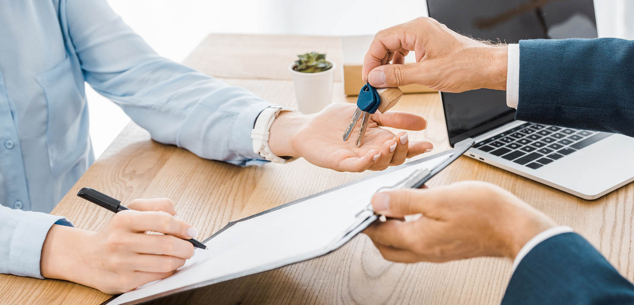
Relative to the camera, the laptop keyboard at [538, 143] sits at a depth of 87.6 centimeters.
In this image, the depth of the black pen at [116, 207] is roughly 67.9 centimeters.
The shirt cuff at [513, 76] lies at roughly 79.8 centimeters from the camera.
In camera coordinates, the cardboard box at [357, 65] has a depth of 104.6 centimeters.
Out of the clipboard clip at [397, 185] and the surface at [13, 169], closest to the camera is the clipboard clip at [397, 185].
